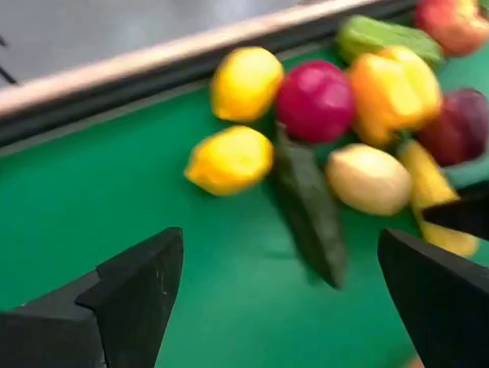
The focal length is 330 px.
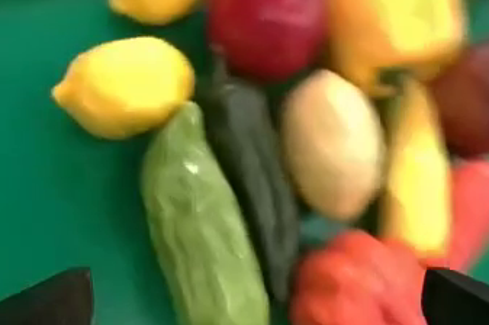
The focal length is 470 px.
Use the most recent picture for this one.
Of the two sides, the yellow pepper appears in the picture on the right.
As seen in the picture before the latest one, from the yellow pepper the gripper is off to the left.
